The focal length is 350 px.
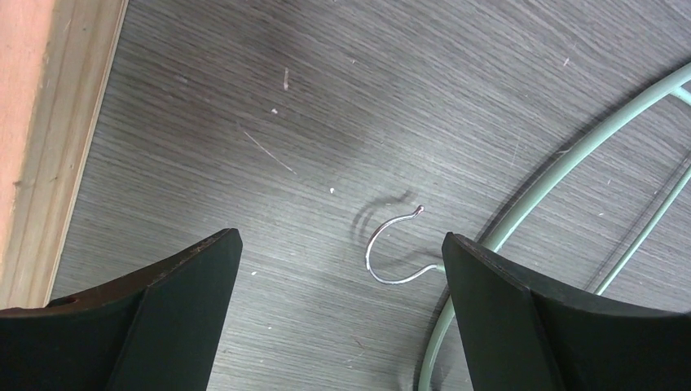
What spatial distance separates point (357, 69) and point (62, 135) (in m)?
0.137

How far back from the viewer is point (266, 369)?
0.253 m

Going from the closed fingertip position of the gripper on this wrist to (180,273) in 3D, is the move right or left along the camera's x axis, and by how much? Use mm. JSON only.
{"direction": "left", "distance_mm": 43}

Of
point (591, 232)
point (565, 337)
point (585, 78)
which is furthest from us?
point (591, 232)

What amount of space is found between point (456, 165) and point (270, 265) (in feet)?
0.430

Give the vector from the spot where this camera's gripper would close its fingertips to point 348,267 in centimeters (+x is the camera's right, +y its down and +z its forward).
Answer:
(0.4, 2.8, 8.1)

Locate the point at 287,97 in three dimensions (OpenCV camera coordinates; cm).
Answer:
(-3.0, -5.3, 18.5)

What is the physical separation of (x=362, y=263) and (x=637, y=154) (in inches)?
7.81

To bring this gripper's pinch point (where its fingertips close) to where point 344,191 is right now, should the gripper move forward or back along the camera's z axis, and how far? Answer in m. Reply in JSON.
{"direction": "forward", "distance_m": 0.061}

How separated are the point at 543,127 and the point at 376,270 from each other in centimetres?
13.8

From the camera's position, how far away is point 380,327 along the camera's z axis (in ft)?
0.835

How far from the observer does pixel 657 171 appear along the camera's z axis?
241 mm

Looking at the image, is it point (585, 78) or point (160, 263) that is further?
point (585, 78)

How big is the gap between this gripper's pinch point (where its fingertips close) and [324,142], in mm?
69

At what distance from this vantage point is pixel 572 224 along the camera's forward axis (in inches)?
9.73

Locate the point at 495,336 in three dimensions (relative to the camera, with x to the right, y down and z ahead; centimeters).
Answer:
(4.2, 3.9, 9.8)

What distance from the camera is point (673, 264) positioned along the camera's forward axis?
0.914 feet

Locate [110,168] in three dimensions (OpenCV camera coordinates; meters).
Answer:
(-0.123, -0.016, 0.183)

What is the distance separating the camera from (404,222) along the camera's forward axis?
0.737 feet

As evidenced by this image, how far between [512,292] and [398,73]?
137 mm

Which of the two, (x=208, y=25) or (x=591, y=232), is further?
(x=591, y=232)

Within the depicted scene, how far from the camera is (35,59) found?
0.381 ft

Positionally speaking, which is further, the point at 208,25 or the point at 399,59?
the point at 399,59

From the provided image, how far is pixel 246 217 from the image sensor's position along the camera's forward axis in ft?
0.677

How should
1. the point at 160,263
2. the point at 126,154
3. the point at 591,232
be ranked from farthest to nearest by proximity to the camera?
1. the point at 591,232
2. the point at 126,154
3. the point at 160,263

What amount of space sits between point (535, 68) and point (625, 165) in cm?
10.2

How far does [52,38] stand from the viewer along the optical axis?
0.117 m
